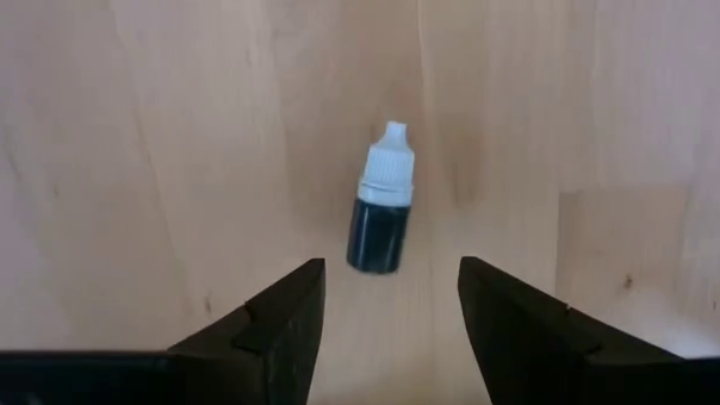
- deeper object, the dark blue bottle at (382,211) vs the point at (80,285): point at (80,285)
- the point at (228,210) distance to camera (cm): 13
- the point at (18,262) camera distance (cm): 14
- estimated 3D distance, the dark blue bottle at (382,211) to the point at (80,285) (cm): 11
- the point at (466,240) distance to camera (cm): 13
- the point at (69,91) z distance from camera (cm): 12
